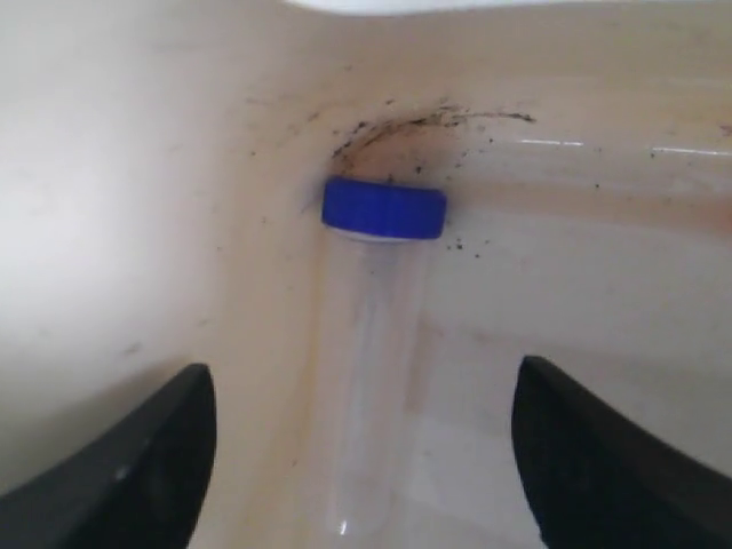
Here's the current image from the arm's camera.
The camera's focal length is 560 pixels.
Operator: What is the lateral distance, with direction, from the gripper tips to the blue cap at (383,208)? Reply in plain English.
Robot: 6 mm to the right to line up with the blue cap at (383,208).
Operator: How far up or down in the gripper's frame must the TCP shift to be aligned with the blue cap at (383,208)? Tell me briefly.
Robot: Move the gripper 32 mm up.
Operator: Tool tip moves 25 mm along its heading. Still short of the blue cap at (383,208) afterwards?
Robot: yes
